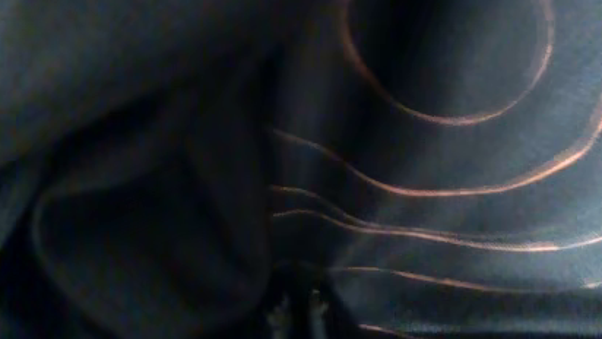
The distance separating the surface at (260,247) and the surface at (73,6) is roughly 2 in.
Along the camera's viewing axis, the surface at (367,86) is 3 in out.
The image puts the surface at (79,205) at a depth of 4 in.
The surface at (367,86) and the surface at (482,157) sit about 1 in from each other.
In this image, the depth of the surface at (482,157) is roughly 3 in.
